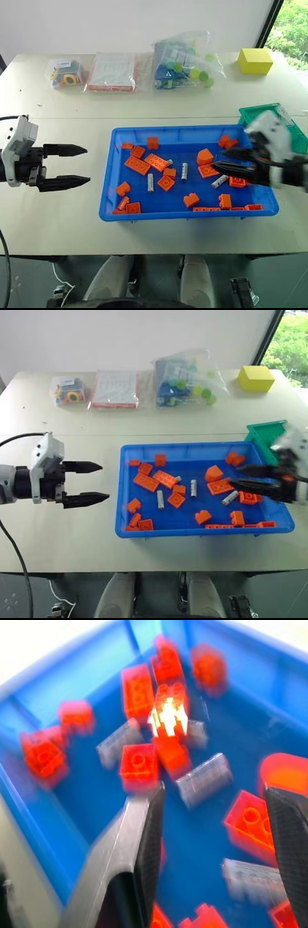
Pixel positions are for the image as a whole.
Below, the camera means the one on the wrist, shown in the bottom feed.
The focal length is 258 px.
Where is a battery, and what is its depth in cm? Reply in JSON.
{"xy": [203, 779], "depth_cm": 19.7}
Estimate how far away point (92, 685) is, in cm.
26.6
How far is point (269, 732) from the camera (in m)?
0.21
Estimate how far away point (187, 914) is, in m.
0.16
